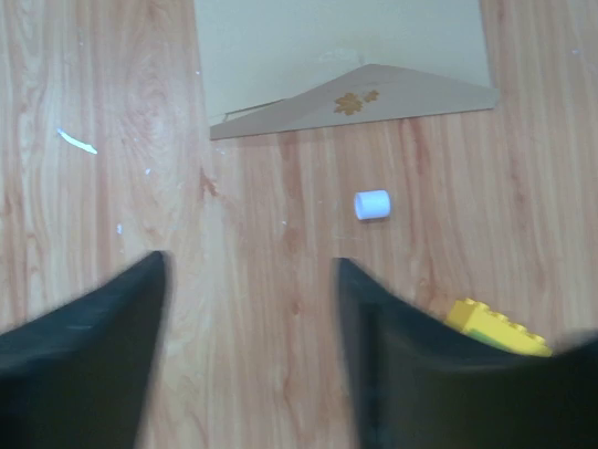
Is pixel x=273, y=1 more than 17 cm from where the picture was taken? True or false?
True
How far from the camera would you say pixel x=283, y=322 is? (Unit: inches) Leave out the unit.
13.9
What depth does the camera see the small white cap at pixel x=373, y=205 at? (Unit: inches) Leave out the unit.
13.5
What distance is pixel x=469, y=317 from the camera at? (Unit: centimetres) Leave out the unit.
34.0
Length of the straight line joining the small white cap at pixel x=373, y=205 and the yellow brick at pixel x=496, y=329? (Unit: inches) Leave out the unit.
4.7
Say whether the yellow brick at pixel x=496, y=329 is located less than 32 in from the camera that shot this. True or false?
True
